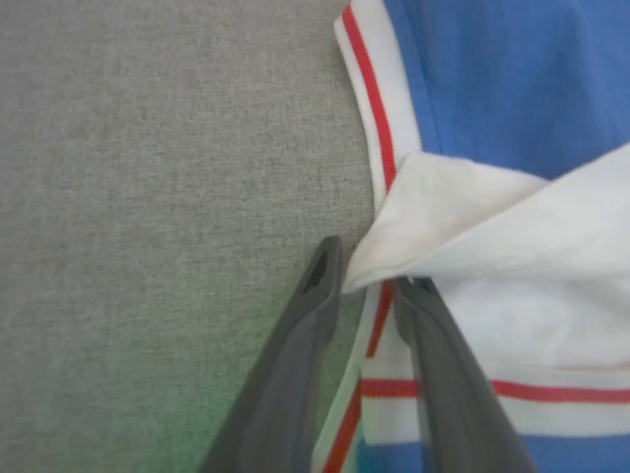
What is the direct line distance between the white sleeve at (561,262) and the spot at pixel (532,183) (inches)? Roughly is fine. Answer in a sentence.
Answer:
Going straight from the white sleeve at (561,262) to the spot at pixel (532,183) covers 1 inch.
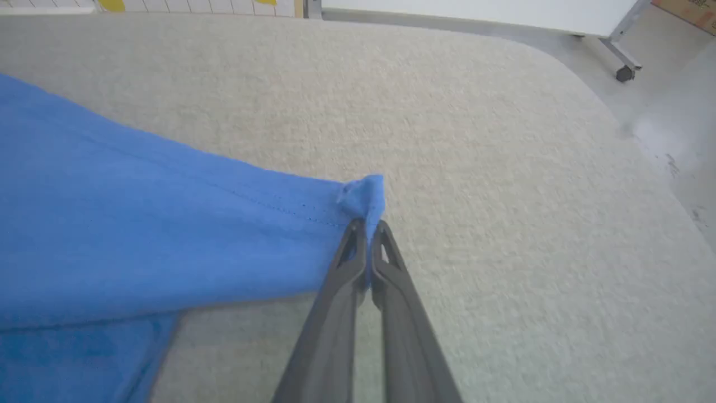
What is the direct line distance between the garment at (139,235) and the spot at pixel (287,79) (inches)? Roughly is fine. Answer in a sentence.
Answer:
Going straight from the garment at (139,235) to the spot at pixel (287,79) covers 5 inches.
